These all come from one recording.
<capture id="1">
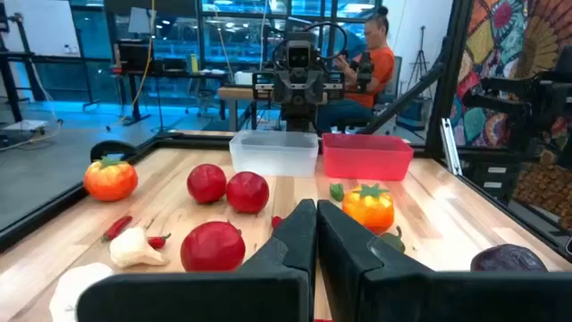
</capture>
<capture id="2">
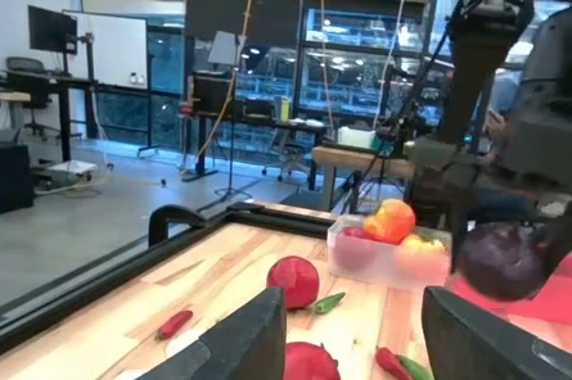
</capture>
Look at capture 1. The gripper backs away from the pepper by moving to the right.
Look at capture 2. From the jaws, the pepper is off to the right as seen in the photo.
